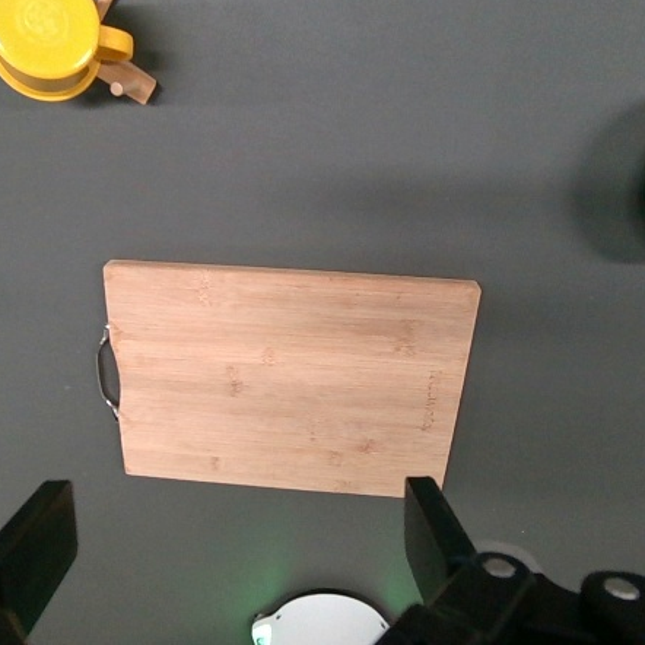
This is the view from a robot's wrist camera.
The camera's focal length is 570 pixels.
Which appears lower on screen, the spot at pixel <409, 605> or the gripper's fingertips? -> the spot at pixel <409, 605>
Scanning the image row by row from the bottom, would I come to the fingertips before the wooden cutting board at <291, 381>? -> yes
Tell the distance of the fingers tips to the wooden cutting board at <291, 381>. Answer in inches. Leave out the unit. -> 14.5
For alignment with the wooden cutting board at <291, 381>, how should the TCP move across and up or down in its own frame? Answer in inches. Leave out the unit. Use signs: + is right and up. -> [0.9, -1.8]
